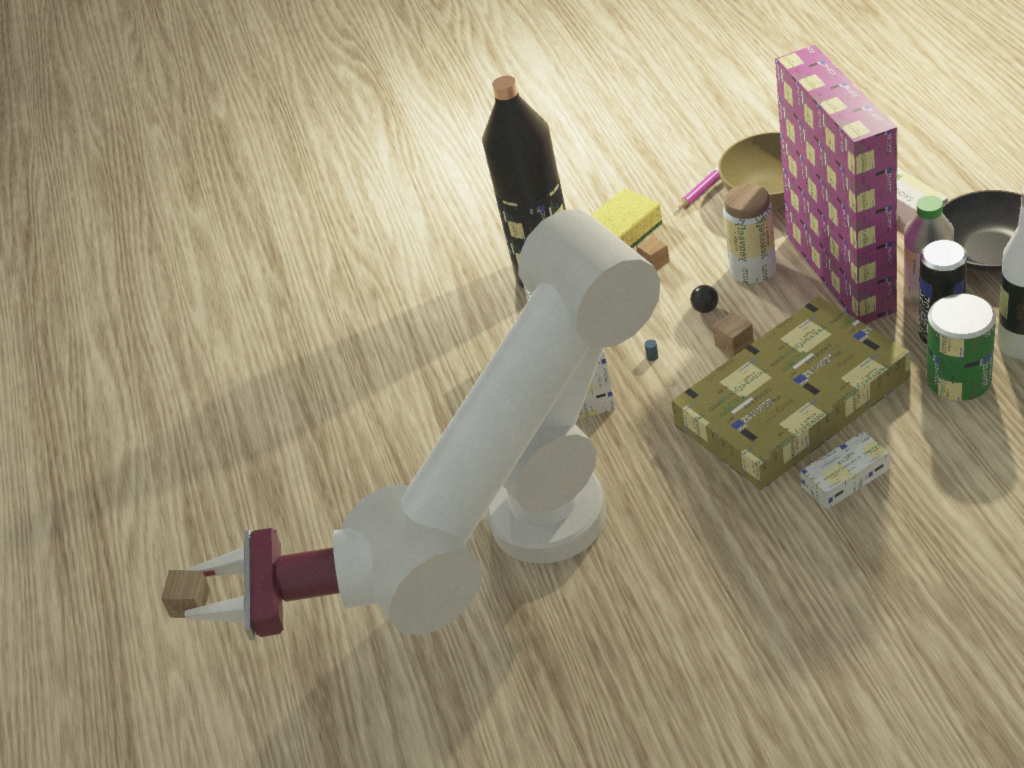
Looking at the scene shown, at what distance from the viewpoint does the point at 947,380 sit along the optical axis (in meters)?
1.65

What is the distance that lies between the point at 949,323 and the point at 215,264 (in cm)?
108.2

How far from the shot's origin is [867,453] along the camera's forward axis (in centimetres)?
160.7

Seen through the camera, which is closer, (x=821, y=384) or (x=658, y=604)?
(x=658, y=604)

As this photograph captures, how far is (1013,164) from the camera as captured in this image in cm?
195.7

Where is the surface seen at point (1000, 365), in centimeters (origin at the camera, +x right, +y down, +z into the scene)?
(58.4, -2.2, 170.3)

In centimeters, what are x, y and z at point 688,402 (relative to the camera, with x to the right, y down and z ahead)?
(21.0, 2.2, 169.5)

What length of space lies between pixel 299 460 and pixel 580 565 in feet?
1.37

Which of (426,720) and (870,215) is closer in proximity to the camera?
(426,720)

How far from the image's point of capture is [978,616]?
57.75 inches

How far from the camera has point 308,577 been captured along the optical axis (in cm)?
140.4

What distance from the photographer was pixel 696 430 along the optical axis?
5.545 ft

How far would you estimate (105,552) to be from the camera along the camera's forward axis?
1762 mm

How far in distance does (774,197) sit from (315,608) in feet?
2.71

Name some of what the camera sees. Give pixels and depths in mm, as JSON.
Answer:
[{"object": "cap", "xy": [651, 350], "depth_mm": 1805}, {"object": "block", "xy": [733, 334], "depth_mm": 1775}]

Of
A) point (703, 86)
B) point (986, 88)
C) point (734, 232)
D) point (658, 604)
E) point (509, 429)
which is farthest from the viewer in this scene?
point (703, 86)

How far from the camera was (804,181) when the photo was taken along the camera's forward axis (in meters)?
1.80

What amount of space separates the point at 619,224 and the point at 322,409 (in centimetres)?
48.1
